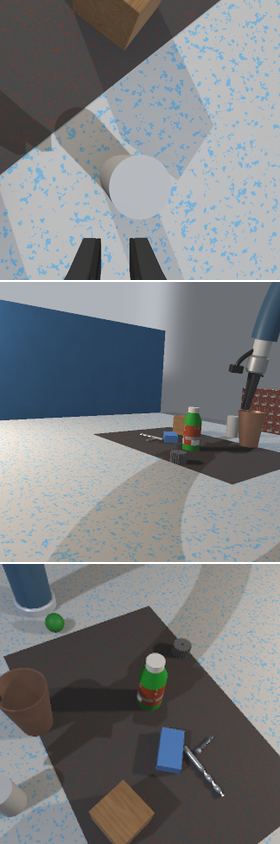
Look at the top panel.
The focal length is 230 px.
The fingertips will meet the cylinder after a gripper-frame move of 13 mm right, 27 mm up and 33 mm forward.
